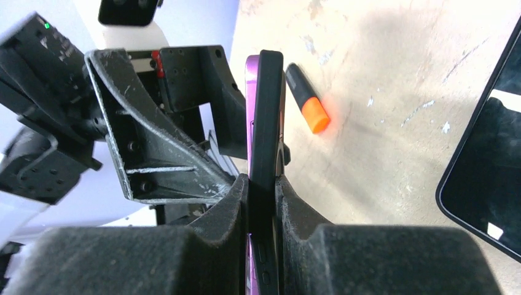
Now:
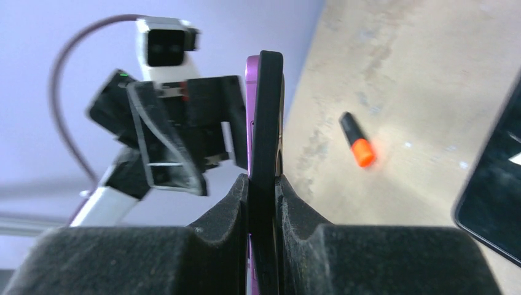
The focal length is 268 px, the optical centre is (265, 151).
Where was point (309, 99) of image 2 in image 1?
[248, 50]
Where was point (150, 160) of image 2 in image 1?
moved
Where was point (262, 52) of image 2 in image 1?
moved
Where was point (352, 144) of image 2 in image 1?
[302, 105]
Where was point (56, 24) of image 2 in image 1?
out of view
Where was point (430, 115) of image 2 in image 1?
[398, 61]
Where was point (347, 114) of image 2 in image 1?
[292, 66]
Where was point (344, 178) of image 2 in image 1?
[296, 146]
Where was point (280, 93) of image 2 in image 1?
moved
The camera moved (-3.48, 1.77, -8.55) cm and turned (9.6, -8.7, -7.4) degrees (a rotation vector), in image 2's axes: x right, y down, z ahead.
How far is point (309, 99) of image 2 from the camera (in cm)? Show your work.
Same point in image 1: (248, 50)
Lens distortion: small
Without the rotation = (248, 50) rotated by (-9.6, 8.7, 7.4) degrees = (298, 100)
Shift in x = 298 - 309 = -11 px
Pixels from centre = 298 - 265 = 33 px
Depth = (focal length × move right - pixels from centre × move ahead) / shift = (268 × (-3.48) - 33 × (-8.55)) / (-11) = (-932.64 - (-282.15)) / (-11) = -650.49 / (-11) = 59.1 cm
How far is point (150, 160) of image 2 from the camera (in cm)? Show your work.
Same point in image 1: it moved, so can't triangulate
Estimated depth ≈ 24.9 cm
